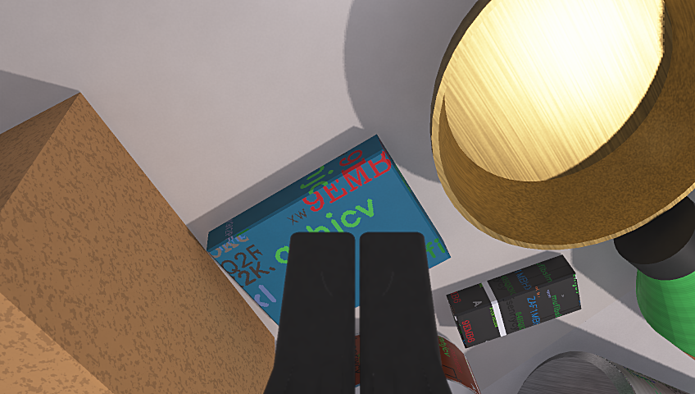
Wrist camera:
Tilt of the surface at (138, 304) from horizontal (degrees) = 90
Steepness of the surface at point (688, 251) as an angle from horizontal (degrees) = 9
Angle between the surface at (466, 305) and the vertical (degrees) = 1
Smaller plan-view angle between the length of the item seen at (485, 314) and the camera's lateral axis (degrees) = 19
